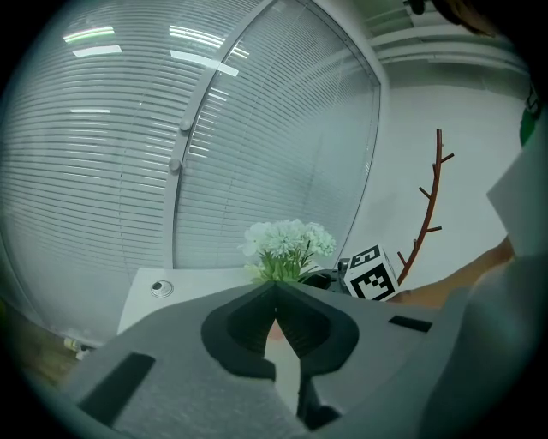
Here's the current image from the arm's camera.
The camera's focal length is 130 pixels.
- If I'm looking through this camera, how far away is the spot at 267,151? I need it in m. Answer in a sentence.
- The distance between the lens and the spot at 267,151 is 0.43 m.
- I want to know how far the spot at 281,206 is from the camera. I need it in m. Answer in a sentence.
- The spot at 281,206 has a depth from the camera of 0.54 m.
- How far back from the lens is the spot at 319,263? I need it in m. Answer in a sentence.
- Measured from the camera, the spot at 319,263 is 0.86 m away.
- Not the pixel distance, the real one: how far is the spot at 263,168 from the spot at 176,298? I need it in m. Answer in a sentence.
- The Euclidean distance from the spot at 263,168 to the spot at 176,298 measures 0.49 m.
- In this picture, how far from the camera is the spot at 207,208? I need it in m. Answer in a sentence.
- The camera is separated from the spot at 207,208 by 0.39 m.
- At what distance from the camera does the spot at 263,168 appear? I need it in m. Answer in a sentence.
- The range from the camera to the spot at 263,168 is 0.45 m.
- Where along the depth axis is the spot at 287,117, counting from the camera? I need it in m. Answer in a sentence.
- In camera coordinates, the spot at 287,117 has a depth of 0.42 m.
